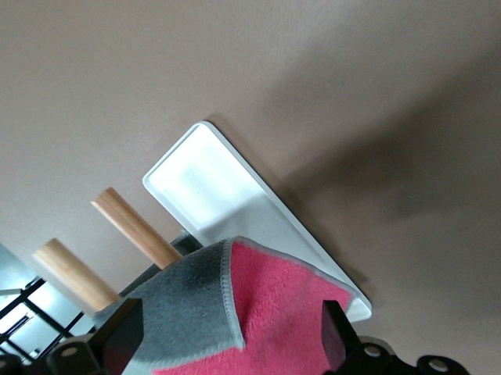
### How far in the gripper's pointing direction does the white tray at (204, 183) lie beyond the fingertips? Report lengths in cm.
11.2 centimetres

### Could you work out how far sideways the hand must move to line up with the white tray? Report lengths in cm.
3.3 centimetres left

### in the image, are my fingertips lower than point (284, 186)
yes

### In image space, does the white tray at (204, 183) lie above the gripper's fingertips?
yes

